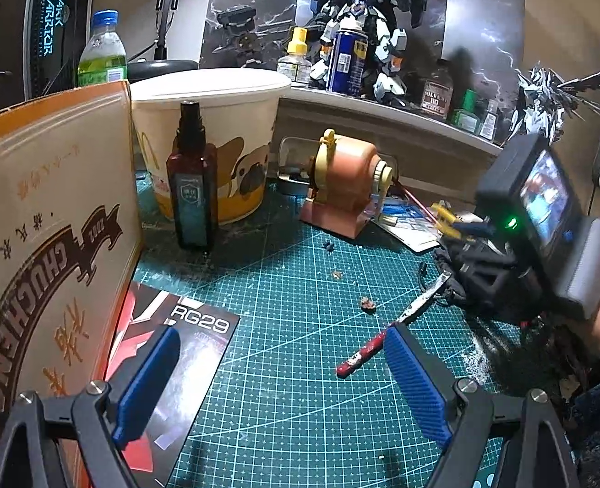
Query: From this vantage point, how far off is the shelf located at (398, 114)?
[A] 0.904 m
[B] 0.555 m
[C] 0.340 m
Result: C
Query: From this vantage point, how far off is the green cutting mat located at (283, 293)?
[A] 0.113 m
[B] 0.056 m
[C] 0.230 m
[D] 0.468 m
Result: C
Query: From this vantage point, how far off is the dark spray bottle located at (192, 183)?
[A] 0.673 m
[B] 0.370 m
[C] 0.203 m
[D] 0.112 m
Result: C
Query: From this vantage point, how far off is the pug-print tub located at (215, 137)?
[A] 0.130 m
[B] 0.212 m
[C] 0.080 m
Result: B
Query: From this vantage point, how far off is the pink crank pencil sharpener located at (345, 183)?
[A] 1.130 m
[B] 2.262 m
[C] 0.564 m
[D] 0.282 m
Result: D
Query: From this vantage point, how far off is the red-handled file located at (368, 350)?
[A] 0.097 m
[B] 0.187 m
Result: B
